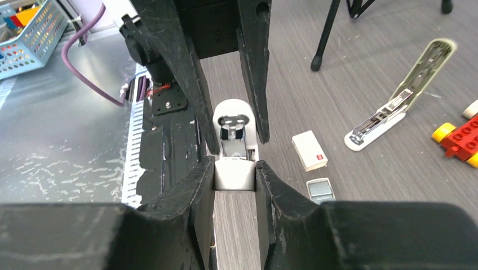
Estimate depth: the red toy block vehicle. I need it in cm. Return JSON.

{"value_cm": 30}

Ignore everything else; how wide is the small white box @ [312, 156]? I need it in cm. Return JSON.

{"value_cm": 3}

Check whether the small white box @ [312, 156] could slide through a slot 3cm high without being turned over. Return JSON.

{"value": true}

